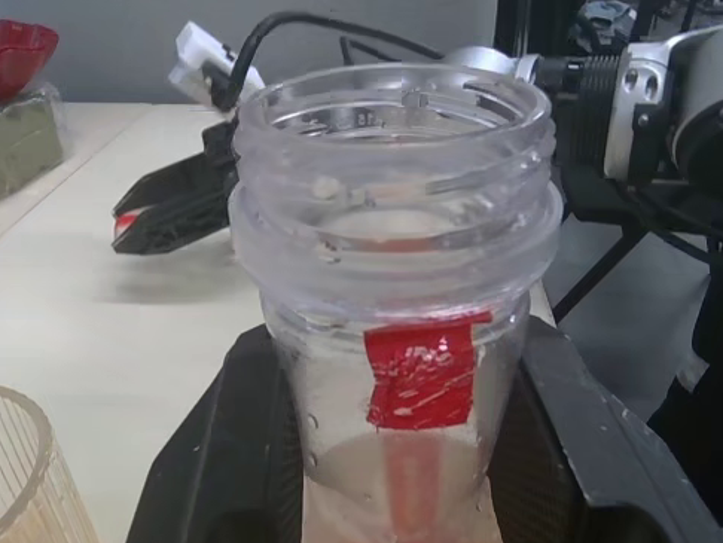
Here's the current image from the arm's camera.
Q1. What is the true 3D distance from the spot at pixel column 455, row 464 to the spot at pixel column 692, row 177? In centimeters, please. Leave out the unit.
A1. 25.3

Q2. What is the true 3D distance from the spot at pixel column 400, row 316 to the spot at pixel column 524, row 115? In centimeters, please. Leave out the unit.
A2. 2.7

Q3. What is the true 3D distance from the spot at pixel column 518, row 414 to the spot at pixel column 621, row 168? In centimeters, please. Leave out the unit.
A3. 25.7

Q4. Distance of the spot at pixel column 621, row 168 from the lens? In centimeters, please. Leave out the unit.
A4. 29.3

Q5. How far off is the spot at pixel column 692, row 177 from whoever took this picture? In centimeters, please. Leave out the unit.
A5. 27.4

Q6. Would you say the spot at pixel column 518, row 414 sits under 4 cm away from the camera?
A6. No

